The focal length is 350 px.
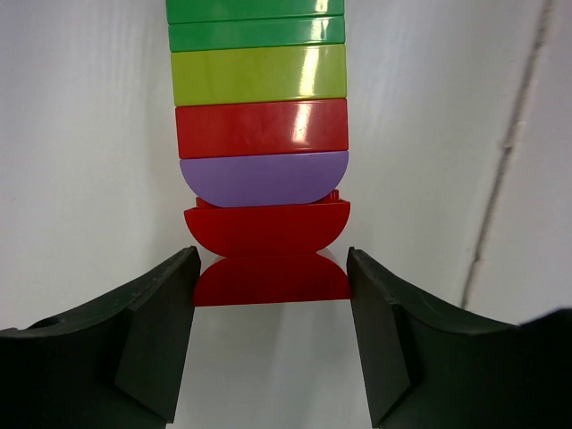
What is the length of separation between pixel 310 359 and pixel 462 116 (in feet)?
0.532

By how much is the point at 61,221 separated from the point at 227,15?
12.9cm

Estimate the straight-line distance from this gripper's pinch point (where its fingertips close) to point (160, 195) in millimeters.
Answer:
71

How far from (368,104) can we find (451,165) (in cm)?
5.9

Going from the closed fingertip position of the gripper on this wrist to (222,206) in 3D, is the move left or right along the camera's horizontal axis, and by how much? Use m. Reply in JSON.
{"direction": "left", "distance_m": 0.018}

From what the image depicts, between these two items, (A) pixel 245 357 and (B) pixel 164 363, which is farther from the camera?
(A) pixel 245 357

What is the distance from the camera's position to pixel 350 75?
0.587 ft

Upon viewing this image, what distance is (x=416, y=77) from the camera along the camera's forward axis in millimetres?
183

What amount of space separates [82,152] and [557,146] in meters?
0.254

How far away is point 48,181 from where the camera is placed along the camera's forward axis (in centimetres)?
17.0

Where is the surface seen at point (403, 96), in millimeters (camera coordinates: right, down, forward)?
(60, -63, 184)

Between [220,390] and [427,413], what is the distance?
160 mm

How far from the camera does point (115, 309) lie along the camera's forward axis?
84 millimetres

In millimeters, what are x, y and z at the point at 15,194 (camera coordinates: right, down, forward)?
(-133, -10, 169)

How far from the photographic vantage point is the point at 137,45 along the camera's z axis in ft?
0.538

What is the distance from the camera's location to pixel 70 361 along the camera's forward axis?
0.061 metres

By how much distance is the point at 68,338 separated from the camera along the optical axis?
0.061 meters

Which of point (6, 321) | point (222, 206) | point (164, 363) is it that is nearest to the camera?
point (164, 363)

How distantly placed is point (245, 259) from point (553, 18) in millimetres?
204

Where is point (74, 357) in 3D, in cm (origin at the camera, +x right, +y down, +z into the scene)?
(-3.8, 2.6, 6.2)

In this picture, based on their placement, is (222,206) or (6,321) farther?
(6,321)

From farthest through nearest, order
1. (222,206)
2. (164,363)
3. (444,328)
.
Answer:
(222,206) > (164,363) > (444,328)

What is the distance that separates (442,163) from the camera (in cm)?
19.4

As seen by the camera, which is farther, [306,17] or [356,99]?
[356,99]

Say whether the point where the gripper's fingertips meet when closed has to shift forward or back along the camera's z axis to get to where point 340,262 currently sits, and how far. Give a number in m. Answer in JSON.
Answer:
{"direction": "forward", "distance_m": 0.048}

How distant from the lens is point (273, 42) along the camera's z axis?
122mm

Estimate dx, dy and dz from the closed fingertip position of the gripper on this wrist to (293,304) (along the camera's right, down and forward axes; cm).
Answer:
(0.9, 3.2, 4.8)
